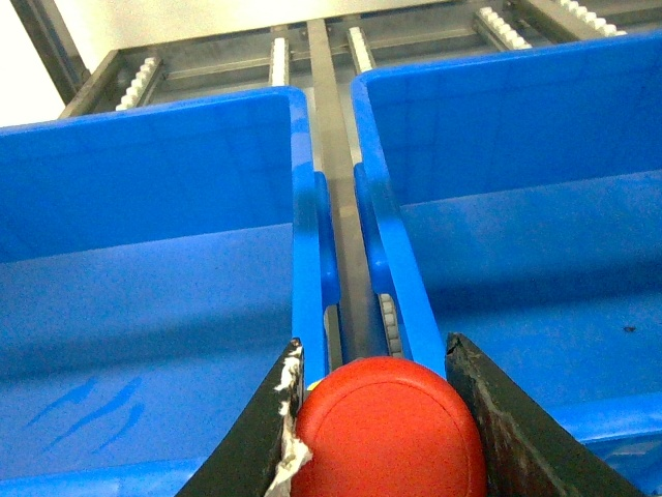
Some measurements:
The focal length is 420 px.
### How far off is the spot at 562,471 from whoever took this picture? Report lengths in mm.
62 millimeters.

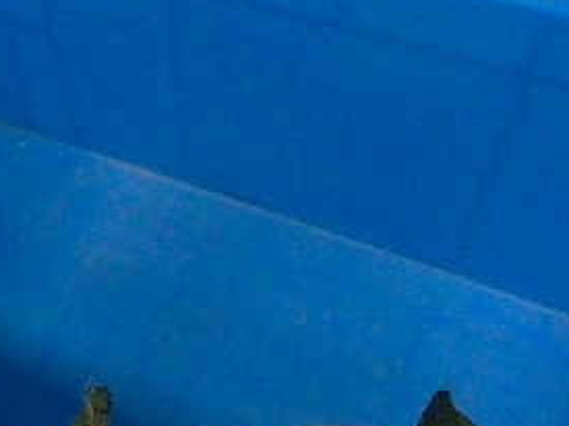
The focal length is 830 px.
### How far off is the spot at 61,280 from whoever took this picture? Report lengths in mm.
388 millimeters.

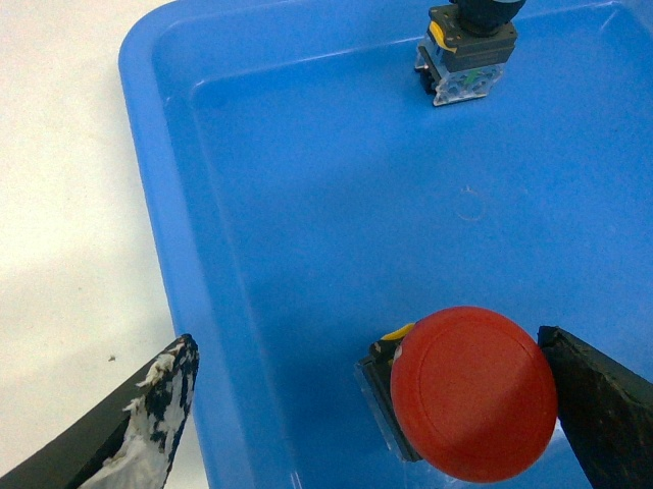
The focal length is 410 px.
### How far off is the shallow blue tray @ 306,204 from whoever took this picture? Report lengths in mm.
187 millimeters.

